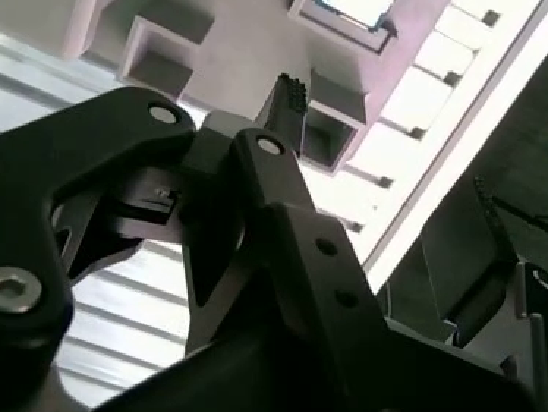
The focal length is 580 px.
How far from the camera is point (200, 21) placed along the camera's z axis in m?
0.315

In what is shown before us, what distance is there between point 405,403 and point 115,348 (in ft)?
1.465

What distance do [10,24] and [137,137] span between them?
0.110 metres

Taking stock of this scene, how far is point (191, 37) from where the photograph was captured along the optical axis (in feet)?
0.954

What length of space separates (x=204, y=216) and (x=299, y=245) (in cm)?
3.1

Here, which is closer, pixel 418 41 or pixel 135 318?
pixel 418 41

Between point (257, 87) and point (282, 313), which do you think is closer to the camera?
point (282, 313)

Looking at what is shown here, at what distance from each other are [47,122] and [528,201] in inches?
56.14

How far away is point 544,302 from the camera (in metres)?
0.110

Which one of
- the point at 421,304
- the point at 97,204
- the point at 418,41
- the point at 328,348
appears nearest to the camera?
the point at 328,348

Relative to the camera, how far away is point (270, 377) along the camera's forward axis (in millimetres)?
75

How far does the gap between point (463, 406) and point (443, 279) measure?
0.065 meters

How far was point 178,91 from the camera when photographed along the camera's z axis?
314 millimetres

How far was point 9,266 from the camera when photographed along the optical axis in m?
0.071

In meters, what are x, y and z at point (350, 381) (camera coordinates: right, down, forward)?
(0.009, 0.021, 0.070)

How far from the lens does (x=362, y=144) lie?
1.186 ft

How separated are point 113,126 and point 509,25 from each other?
10.88 inches

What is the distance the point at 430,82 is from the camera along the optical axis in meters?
0.335

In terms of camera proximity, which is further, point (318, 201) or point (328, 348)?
point (318, 201)

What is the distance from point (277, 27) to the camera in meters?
0.318

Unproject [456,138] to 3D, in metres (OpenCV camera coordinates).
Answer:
(0.114, -0.042, 0.353)

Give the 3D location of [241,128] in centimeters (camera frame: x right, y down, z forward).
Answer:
(-0.7, -1.7, 12.8)

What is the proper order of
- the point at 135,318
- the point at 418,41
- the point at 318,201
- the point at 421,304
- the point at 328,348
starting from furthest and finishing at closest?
the point at 421,304, the point at 135,318, the point at 318,201, the point at 418,41, the point at 328,348
